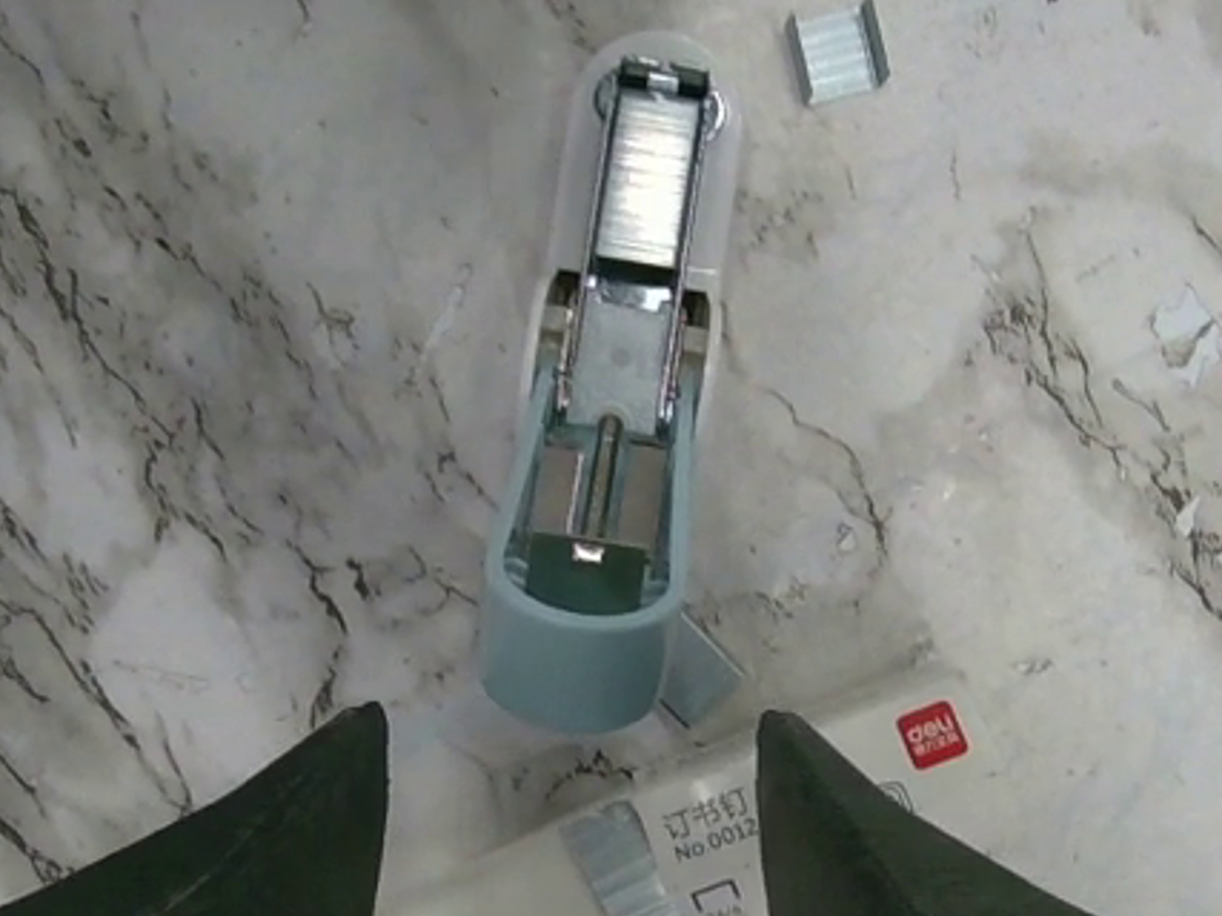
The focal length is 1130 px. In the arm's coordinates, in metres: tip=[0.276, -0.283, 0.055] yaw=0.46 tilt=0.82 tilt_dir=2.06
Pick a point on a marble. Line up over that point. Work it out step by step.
Marble: pixel (127, 213)
Spot straight below the gripper: (587, 699)
Gap right in the image ≈ -0.073 m
Gap up in the image ≈ 0.078 m
Image right, in the arm's axes = (cos(yaw), sin(yaw)) = (cos(0.46), sin(0.46)) = (0.896, 0.444)
Image up, in the arm's axes = (-sin(yaw), cos(yaw)) = (-0.444, 0.896)
Move = gap right × image right + gap up × image up = -0.073 × (0.896, 0.444) + 0.078 × (-0.444, 0.896) = (-0.100, 0.037) m
Target = tip + move = (0.276, -0.283) + (-0.100, 0.037) = (0.176, -0.246) m
Distance to move = √((-0.100)² + 0.037²) = 0.107 m
Lined up before the move (within 0.02 m)? 0.107 ≥ 0.02, so no
